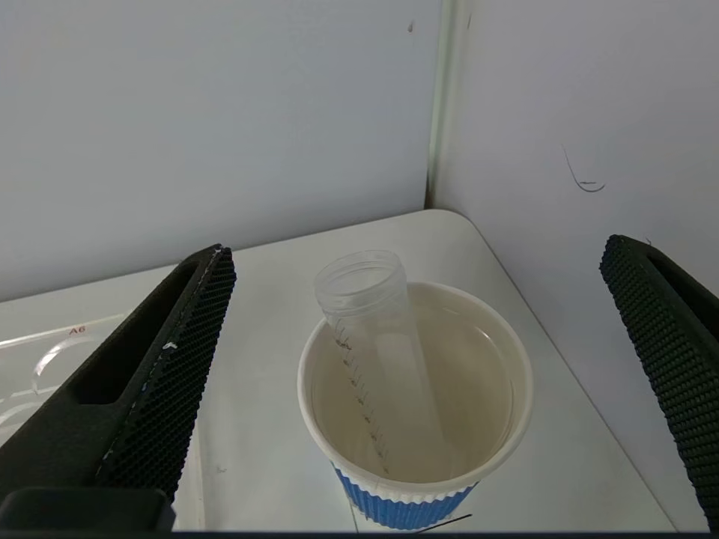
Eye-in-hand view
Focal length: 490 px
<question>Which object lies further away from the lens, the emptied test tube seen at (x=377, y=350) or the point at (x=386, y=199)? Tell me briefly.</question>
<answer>The point at (x=386, y=199).</answer>
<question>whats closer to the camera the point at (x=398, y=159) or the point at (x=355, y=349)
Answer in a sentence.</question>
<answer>It's the point at (x=355, y=349).</answer>
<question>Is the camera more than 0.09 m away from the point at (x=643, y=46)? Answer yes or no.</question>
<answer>Yes</answer>
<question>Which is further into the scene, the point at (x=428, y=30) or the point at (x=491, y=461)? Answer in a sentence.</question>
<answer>It's the point at (x=428, y=30).</answer>
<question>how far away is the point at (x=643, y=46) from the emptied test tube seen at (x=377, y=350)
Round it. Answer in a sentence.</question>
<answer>It comes to 0.14 m.</answer>
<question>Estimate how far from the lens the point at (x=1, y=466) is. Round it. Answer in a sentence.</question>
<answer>I'd say 0.07 m.</answer>
